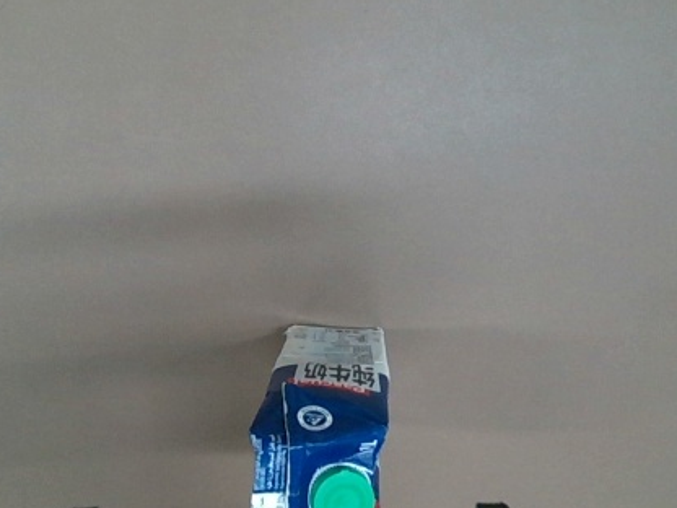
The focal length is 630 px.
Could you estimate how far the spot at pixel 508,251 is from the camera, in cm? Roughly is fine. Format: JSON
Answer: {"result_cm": 49}
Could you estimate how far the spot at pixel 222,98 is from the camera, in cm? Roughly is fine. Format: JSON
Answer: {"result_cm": 47}
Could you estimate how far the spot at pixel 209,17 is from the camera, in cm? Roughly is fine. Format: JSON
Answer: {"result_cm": 46}
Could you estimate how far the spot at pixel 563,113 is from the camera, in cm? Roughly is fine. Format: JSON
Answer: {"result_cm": 47}
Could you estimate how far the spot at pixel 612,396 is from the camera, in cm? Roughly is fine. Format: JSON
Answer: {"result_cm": 51}
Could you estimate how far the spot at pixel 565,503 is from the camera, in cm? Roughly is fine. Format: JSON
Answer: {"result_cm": 52}
